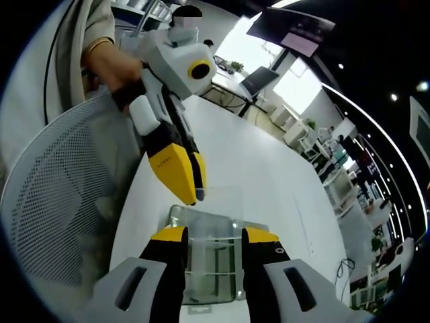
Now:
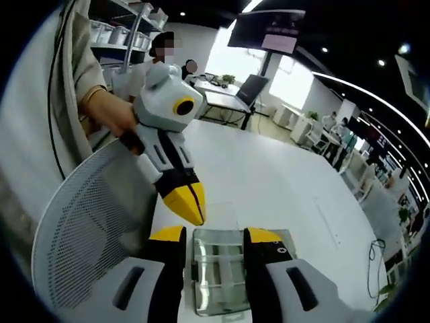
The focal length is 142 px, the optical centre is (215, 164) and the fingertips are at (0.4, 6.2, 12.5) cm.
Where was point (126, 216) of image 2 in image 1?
[105, 177]
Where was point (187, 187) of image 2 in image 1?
[186, 153]
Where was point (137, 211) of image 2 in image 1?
[117, 175]
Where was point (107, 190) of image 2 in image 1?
[90, 145]
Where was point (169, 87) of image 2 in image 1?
[191, 45]
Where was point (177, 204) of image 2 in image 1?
[170, 167]
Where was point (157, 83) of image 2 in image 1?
[177, 41]
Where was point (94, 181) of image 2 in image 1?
[76, 132]
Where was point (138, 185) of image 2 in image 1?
[122, 148]
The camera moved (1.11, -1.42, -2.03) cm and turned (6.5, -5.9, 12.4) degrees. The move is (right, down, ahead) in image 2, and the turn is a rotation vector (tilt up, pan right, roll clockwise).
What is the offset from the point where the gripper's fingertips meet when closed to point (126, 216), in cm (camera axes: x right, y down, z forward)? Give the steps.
In image 1: (105, 177)
Lens distortion: too large to triangulate
Estimated depth: about 22.0 cm
Right of the camera: about -16.9 cm
Down from the camera: about 9.9 cm
From the fingertips = (right, down, depth) - fingertips = (-16.9, 9.9, 22.0) - (0.4, 6.2, 12.5) = (-17.3, 3.7, 9.5) cm
Would the fingertips close on that exact spot? no
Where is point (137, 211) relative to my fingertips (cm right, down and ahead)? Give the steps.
In image 1: (117, 175)
Lens distortion: too large to triangulate
Estimated depth: about 25.1 cm
Right of the camera: about -16.1 cm
Down from the camera: about 9.7 cm
From the fingertips = (right, down, depth) - fingertips = (-16.1, 9.7, 25.1) - (0.4, 6.2, 12.5) = (-16.5, 3.5, 12.6) cm
Would the fingertips close on that exact spot? no
